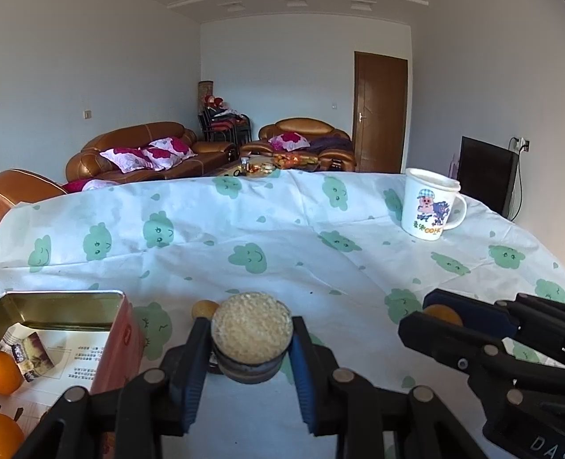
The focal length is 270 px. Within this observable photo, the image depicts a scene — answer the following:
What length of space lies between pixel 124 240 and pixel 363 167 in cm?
442.1

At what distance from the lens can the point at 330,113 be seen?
4061 millimetres

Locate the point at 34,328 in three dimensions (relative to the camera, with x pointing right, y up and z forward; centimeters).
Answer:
(-23.8, -9.1, 16.5)

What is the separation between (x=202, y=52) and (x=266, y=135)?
2071 mm

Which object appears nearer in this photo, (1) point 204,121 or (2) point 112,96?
(2) point 112,96

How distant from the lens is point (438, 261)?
1.102ft

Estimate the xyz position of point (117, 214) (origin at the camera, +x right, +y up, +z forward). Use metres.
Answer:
(-0.236, 0.026, 0.339)

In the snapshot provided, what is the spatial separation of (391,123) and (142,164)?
3749 mm

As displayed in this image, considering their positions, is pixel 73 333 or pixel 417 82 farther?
pixel 417 82

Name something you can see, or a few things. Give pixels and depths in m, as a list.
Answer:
- open gold tin (57, 303): 0.165 m

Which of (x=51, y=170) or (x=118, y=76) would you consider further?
(x=118, y=76)

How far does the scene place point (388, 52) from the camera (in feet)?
11.442

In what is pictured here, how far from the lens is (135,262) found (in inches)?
11.48

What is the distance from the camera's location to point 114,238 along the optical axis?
1.063 feet

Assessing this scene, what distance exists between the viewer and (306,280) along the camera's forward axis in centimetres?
27.9

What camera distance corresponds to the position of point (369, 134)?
411.9 centimetres

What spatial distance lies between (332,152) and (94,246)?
3365 millimetres

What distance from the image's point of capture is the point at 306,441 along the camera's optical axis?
0.125 metres
